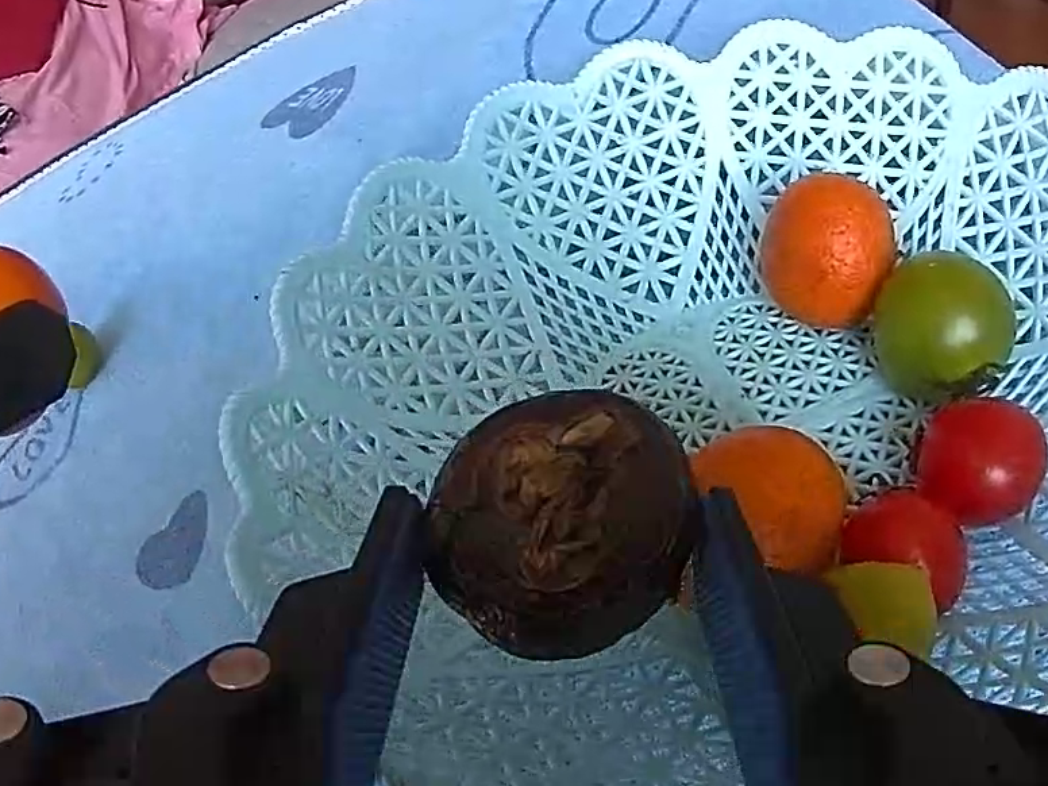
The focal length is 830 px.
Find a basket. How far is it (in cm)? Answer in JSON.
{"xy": [562, 176], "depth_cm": 24.0}
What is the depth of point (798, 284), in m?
0.197
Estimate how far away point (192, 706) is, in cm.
6.9
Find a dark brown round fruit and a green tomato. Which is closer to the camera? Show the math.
Dark brown round fruit: at (558, 530), depth ≈ 10.8 cm
Green tomato: at (943, 320), depth ≈ 17.0 cm
Depths: 10.8 < 17.0
Closer: dark brown round fruit
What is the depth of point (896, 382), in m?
0.185
